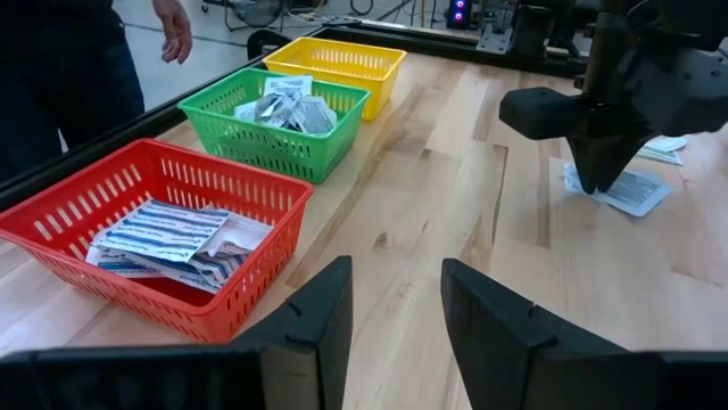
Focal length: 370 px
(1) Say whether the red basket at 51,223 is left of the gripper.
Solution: yes
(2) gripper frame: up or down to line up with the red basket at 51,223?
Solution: down
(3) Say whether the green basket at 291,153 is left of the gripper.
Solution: yes
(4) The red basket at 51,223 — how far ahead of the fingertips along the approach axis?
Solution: 4.6 in
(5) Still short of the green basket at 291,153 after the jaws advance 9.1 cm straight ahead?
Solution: yes
